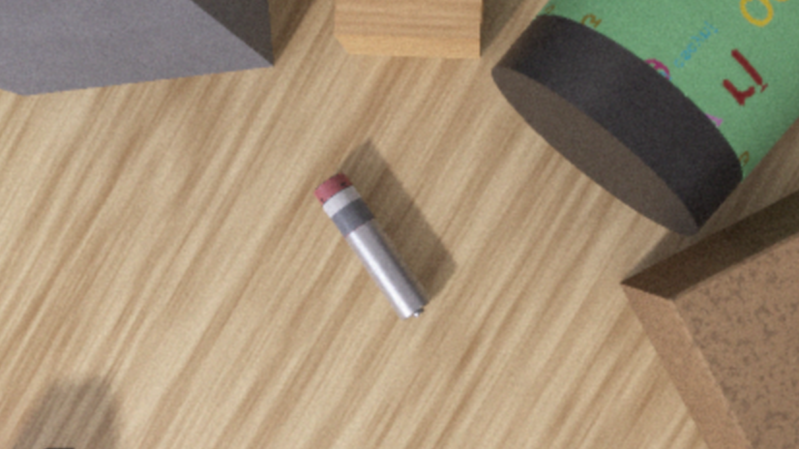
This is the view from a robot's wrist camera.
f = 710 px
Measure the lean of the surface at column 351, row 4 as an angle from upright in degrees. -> 90°
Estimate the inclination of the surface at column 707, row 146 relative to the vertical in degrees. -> 58°
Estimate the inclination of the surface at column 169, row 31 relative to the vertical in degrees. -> 0°
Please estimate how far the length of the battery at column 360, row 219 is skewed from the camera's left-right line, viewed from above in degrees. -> 55°
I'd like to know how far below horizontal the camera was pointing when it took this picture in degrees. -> 83°
